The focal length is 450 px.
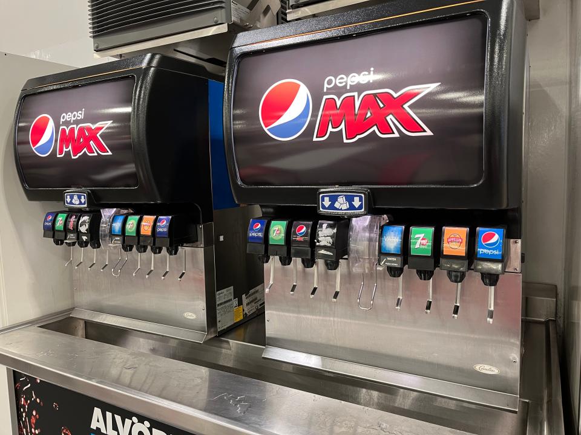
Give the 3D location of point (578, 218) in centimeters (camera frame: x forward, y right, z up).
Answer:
(116, 74, 0)

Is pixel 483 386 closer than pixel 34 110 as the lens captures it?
Yes

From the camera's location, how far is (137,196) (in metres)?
1.37

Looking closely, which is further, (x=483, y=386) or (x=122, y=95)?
(x=122, y=95)

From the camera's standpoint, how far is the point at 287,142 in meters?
1.11

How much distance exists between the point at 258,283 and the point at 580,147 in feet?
3.91

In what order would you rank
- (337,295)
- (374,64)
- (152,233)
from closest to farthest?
(374,64) → (337,295) → (152,233)

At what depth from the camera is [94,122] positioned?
4.67 feet

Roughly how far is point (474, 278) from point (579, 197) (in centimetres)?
35

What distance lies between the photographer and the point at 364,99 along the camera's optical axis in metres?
1.01

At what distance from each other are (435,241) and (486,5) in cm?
49

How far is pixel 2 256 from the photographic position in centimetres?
176

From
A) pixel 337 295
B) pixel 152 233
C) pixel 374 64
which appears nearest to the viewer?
pixel 374 64

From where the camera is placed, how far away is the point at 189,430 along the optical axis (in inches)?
42.4

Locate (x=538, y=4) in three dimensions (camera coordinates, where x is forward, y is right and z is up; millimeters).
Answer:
(1427, 784, 674)

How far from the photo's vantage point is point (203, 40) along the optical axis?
1583mm

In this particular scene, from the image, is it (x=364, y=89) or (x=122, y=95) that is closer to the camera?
(x=364, y=89)

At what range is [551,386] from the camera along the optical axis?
1135mm

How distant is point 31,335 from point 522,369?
1603 mm

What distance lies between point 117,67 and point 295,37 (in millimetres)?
609

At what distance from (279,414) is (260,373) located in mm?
406

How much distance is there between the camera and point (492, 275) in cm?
98

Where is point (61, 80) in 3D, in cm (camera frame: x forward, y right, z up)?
(153, -77, 47)
